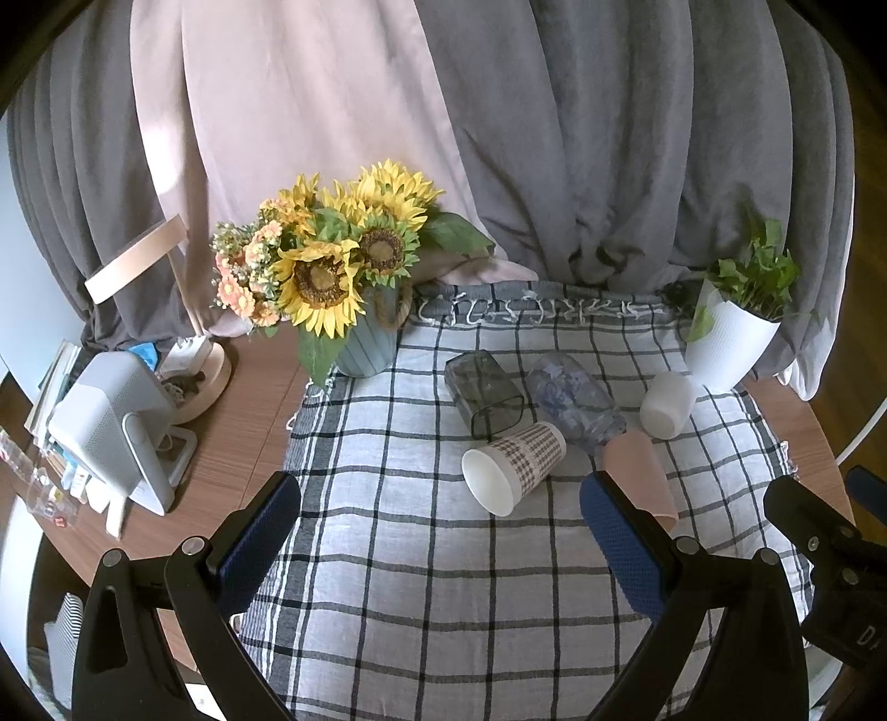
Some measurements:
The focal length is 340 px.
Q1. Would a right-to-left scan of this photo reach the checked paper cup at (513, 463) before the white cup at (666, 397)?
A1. No

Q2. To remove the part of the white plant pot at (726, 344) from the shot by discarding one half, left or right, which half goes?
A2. Right

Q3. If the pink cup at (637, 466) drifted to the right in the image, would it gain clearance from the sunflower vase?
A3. Yes

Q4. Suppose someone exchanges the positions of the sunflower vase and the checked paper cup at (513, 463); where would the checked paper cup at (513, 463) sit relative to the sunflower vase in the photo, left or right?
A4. Left

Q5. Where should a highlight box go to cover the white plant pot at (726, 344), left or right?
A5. Right

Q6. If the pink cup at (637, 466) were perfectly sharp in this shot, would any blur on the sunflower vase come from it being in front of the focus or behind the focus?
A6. Behind the focus

